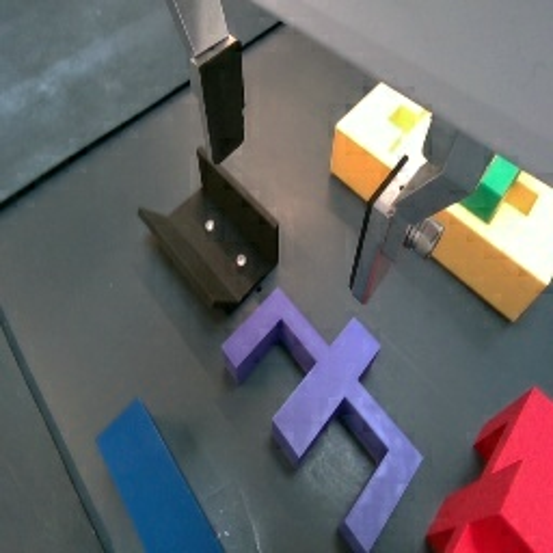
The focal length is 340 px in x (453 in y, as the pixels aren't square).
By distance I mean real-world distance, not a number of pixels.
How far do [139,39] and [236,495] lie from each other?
0.543 m

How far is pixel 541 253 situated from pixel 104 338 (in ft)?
1.339

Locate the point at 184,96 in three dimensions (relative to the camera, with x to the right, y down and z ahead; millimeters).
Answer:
(-125, -197, 488)

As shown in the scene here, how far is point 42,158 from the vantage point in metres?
0.415

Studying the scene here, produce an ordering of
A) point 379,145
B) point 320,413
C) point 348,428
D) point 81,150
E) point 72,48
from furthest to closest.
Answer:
point 72,48
point 81,150
point 379,145
point 348,428
point 320,413

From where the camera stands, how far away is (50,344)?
0.319 metres

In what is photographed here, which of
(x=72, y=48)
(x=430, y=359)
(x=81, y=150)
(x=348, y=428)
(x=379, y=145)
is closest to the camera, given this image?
(x=348, y=428)

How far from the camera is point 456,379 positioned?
308 mm

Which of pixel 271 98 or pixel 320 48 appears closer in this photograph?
pixel 271 98

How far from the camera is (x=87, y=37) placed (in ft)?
1.813

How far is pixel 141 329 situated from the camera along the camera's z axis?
1.073ft

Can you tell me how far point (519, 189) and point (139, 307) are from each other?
1.305ft

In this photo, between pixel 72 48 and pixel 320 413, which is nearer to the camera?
pixel 320 413

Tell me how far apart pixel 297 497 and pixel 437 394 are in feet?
0.473

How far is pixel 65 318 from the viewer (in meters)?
0.331

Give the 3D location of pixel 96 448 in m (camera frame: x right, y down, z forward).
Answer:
(-0.146, 0.108, 0.279)

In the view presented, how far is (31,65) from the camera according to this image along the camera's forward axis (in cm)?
51.5

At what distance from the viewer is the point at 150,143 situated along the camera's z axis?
0.444 metres

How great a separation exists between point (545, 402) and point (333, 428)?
0.493 feet

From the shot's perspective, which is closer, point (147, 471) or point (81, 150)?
point (147, 471)

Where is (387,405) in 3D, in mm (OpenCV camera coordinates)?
(104, 86, 297)

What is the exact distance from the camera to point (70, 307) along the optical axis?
0.336 m

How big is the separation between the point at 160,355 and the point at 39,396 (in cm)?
10.8
